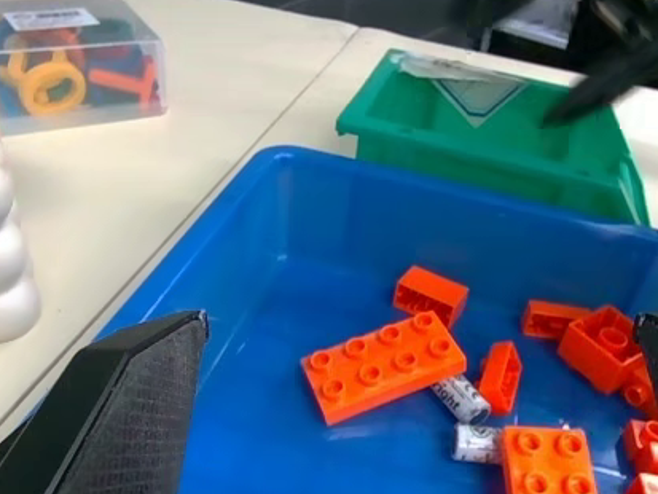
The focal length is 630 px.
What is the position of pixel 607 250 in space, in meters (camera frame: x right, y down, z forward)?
(0.129, 0.002, 0.284)

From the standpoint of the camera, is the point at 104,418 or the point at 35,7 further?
the point at 35,7

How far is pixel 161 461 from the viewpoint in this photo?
7.9cm

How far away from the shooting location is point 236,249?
26.7cm

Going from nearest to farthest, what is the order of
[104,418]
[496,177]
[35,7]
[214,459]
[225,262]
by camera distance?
[104,418] → [214,459] → [225,262] → [496,177] → [35,7]

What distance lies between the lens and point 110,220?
349 mm

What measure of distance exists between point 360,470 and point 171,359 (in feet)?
0.519

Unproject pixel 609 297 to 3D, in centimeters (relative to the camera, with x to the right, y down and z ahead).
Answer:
(13.4, 2.4, 29.3)

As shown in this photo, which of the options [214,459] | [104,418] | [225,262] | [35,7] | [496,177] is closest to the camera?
[104,418]

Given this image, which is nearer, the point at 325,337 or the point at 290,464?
the point at 290,464

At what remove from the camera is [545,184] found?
0.291m

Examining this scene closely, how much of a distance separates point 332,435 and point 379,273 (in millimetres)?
102

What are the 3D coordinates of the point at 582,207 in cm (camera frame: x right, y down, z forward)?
(11.9, -1.8, 29.1)

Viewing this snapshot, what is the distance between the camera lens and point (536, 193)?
0.296m

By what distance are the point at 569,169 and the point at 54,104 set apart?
32.9 centimetres

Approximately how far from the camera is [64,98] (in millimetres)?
431

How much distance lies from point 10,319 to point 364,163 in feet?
0.554

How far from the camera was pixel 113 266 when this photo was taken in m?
0.315

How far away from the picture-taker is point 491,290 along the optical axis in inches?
12.04

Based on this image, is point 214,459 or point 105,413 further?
point 214,459

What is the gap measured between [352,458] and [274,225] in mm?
125

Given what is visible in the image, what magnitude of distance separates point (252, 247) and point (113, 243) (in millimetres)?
90

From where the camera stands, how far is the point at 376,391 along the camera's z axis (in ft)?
0.788
